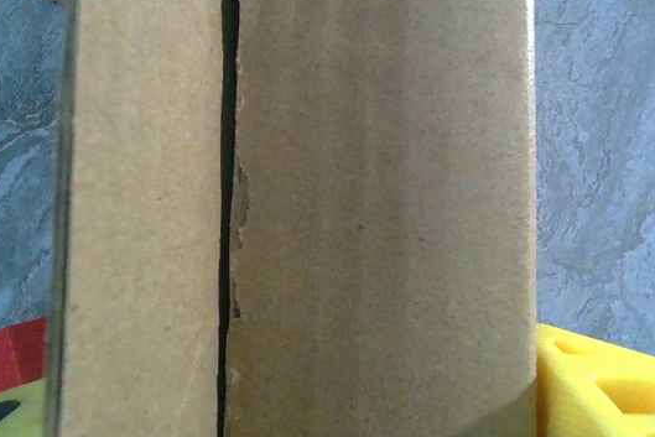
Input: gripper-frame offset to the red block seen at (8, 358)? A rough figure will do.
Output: 19 cm to the left / 12 cm down / 11 cm forward
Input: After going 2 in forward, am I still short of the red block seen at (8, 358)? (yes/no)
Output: yes
